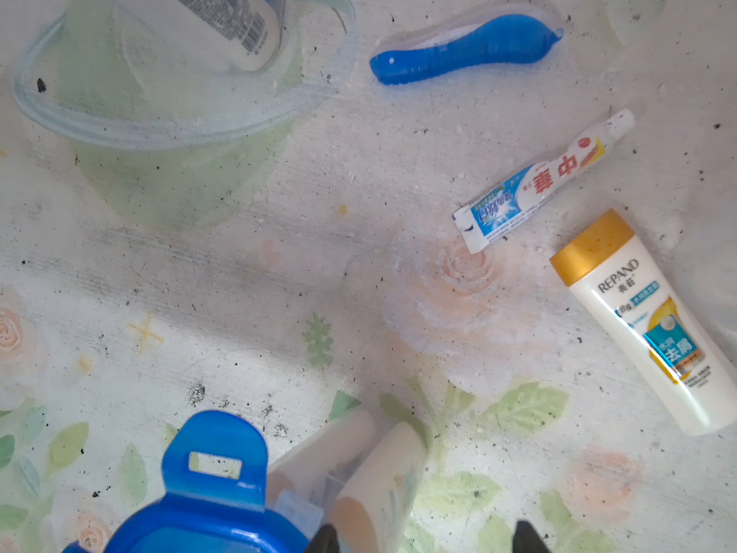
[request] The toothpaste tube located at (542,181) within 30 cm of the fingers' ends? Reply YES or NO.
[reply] YES
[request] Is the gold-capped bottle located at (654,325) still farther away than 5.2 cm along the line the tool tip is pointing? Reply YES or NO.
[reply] YES
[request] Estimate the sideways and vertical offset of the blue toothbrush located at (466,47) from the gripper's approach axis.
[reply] 2.3 cm to the right, 12.2 cm up
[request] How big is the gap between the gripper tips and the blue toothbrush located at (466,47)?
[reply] 23.3 cm
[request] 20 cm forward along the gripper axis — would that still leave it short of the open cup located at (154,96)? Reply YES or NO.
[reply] YES
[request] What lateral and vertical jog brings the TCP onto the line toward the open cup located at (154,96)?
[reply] 19.3 cm to the left, 10.1 cm up
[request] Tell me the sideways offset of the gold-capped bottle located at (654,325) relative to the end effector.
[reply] 12.0 cm to the right
